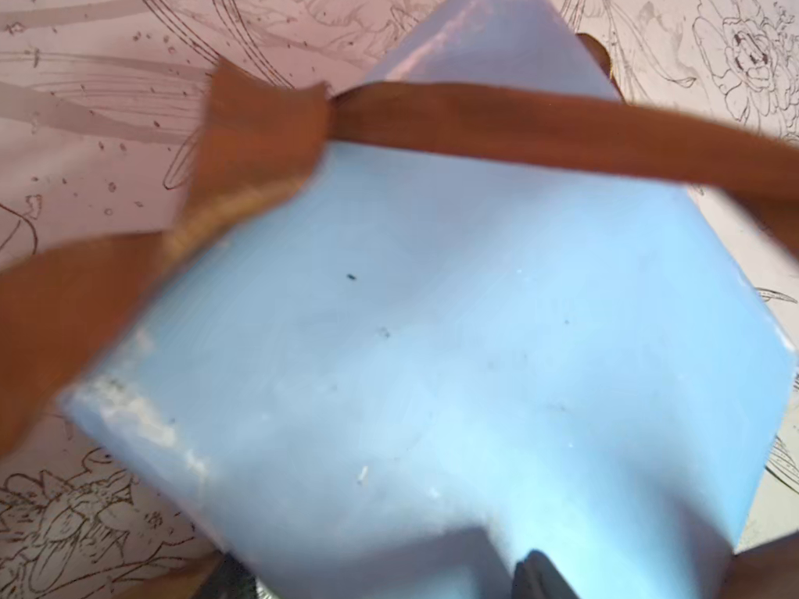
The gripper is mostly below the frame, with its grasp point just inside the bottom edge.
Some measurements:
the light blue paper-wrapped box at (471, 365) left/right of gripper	right
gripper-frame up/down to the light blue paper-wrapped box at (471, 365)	3.1 cm up
